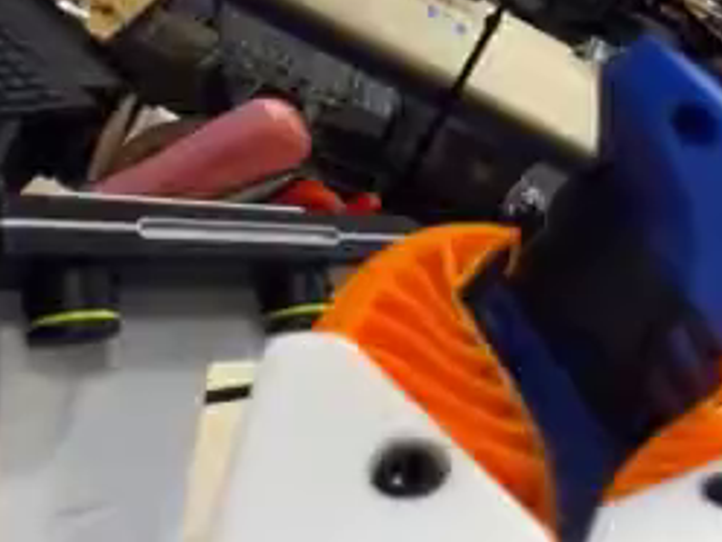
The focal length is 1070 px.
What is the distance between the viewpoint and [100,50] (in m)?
1.153

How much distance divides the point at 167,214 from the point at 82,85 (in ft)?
2.762

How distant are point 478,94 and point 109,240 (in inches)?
83.95

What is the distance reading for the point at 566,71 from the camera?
286.2 cm

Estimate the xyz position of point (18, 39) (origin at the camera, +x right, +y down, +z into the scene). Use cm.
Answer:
(-32.6, -22.6, 107.9)

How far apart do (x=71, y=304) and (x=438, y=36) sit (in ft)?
7.663

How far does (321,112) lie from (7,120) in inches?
84.50

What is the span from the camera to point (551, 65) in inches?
112.43

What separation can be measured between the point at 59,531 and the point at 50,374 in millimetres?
35

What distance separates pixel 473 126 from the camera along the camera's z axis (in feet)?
7.678

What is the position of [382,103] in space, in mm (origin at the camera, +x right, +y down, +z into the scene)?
(65, -487, 3090)

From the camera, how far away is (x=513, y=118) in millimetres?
2334

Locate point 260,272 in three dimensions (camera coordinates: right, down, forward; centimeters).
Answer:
(-2.5, 0.0, 28.3)

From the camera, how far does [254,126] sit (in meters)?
1.139

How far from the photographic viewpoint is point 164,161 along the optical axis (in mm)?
1133

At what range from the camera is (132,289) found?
10.23 inches

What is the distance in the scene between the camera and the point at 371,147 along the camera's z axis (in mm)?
3004

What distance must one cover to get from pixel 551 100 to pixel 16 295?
2357 millimetres
